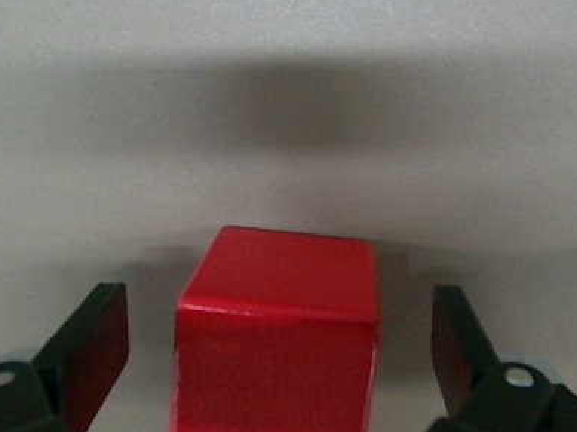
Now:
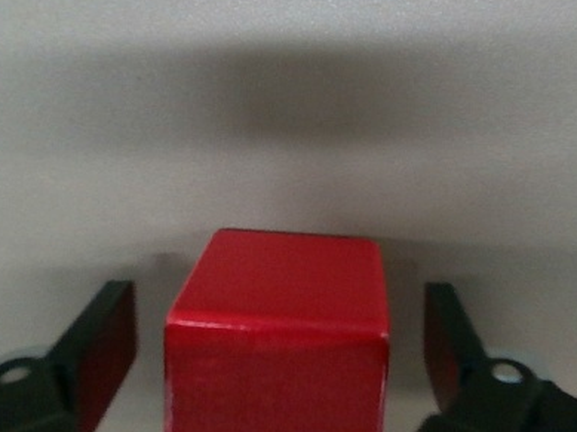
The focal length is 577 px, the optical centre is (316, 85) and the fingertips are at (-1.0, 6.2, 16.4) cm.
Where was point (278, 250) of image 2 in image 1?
[278, 246]
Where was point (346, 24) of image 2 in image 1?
[349, 41]
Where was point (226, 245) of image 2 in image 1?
[231, 240]
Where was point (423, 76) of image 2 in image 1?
[419, 91]
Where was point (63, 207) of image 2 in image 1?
[77, 201]
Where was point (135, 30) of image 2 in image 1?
[155, 38]
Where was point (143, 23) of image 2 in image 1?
[162, 32]
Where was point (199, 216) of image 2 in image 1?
[206, 213]
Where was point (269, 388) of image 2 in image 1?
[269, 370]
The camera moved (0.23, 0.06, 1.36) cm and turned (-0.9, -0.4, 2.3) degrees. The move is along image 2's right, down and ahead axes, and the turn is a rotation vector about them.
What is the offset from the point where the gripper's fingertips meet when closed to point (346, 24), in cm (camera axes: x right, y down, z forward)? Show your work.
Match in image 1: (349, 41)
Lens distortion: small
Corrected for the turn = (349, 41) rotated by (0.9, 0.4, -2.3) degrees = (351, 30)
Disparity in y = 30 - 24 = 6 px, too small to triangulate
Depth by eye ≈ 16.0 cm
Right of the camera = (x - centre x) · depth / focal length = (346 - 316) · 16.0 / 577 = 0.8 cm
Down from the camera = (y - centre y) · depth / focal length = (24 - 85) · 16.0 / 577 = -1.7 cm
From the fingertips = (right, down, depth) - fingertips = (0.8, -1.7, 16.0) - (-1.0, 6.2, 16.4) = (1.8, -7.9, -0.4) cm
If I closed now, would that point be between the fingertips? no
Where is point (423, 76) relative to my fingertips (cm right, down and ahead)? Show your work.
Match in image 1: (419, 91)
Lens distortion: small
Corrected for the turn = (419, 91) rotated by (0.9, 0.4, -2.3) degrees = (423, 78)
Disparity in y = 78 - 76 = 2 px, too small to triangulate
Depth by eye ≈ 16.2 cm
Right of the camera = (x - centre x) · depth / focal length = (423 - 316) · 16.2 / 577 = 3.0 cm
Down from the camera = (y - centre y) · depth / focal length = (76 - 85) · 16.2 / 577 = -0.3 cm
From the fingertips = (right, down, depth) - fingertips = (3.0, -0.3, 16.2) - (-1.0, 6.2, 16.4) = (4.0, -6.5, -0.2) cm
If I closed now, would that point be between the fingertips? no
